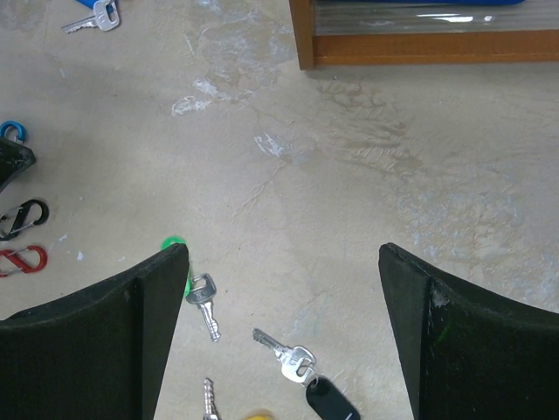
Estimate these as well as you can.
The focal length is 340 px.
Query: Along the tool's pointing axis, how far past the tip is the silver key @ [201, 297] (centimeters)?
Result: 3.7 centimetres.
Query: How far does the silver key @ [201, 297] sit to either side of the jaws (centimeters)?
Result: Left 6.5 centimetres.
Query: what's the side-to-side gap from the fingers to the black tag @ [325, 397]
Answer in centimeters.
Result: Right 3.1 centimetres.
